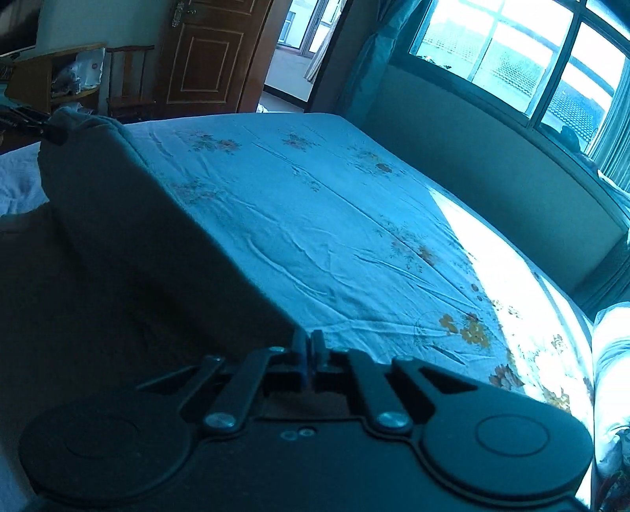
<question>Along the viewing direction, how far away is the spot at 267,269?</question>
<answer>Around 16.0 in.</answer>
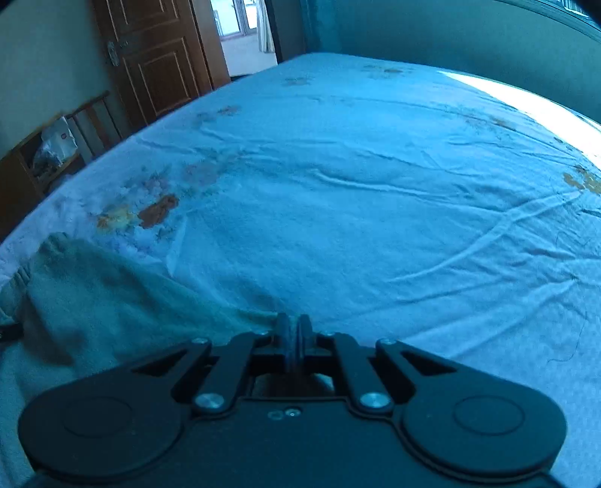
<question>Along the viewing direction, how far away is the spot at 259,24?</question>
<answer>Around 102.4 in.</answer>
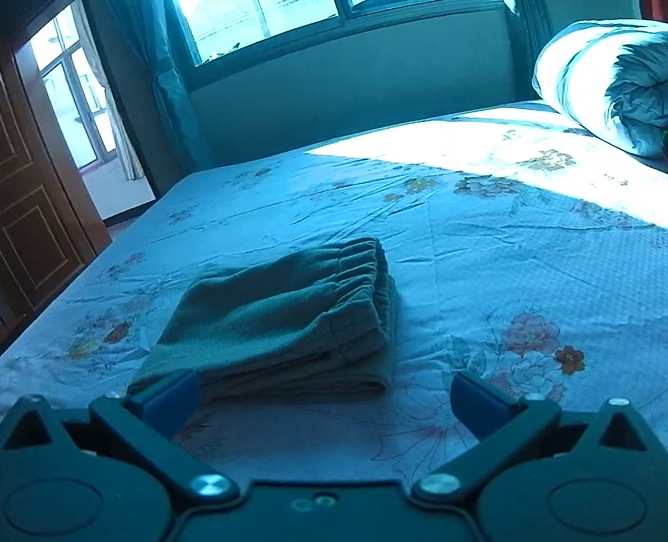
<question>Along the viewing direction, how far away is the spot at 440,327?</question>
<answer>Around 16.0 in.</answer>
